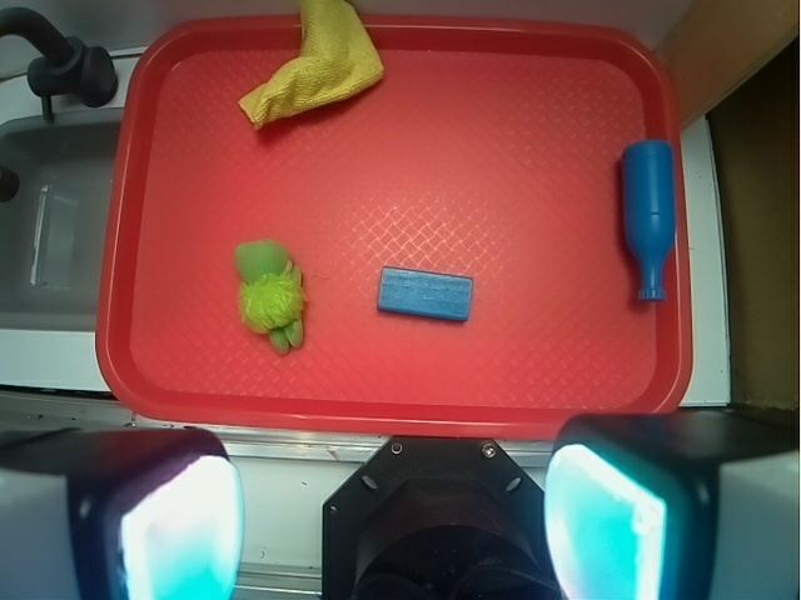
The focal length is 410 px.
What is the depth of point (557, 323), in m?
0.30
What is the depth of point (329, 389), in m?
0.30
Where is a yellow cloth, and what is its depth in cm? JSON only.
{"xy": [314, 65], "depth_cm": 29.6}
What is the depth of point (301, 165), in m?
0.31
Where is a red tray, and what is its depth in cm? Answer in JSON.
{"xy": [526, 139], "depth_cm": 31.3}
